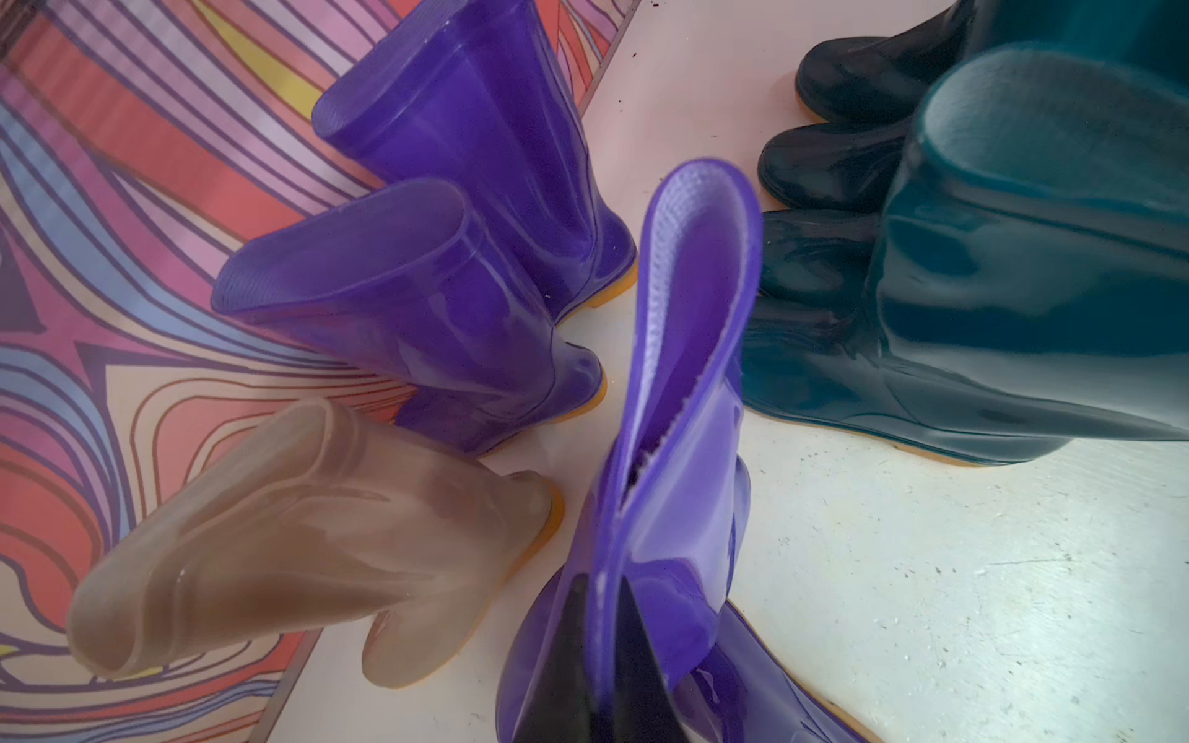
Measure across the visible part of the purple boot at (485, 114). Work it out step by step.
Physical size: about 21.3 cm
Endpoints: (386, 37), (619, 219)
Size in the image = sqrt((619 - 386)^2 + (219 - 37)^2) = 296 px
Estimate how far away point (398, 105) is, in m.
0.23
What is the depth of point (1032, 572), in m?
0.28
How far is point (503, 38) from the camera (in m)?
0.24
